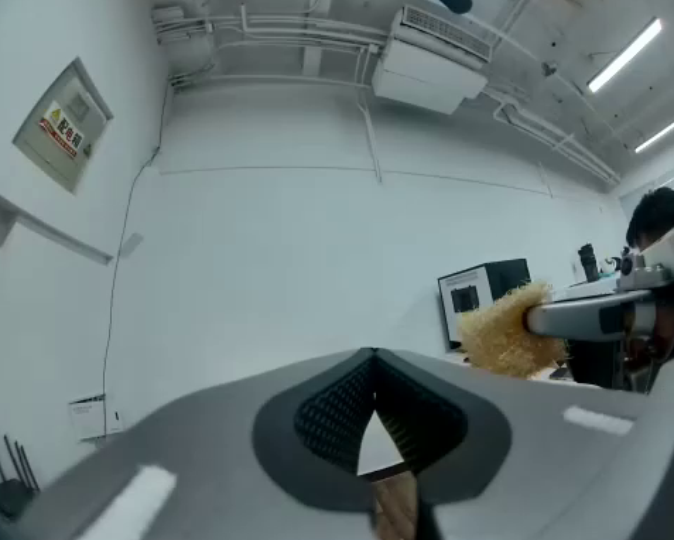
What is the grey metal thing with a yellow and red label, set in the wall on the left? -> an electrical panel box
How far from the camera would you say the scrubber at <502, 332> is (centimetres)? No need to be exact. Say it as you would aloud. -> fifteen centimetres
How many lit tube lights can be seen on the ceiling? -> There are two lit tube lights on the ceiling.
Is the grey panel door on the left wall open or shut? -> shut
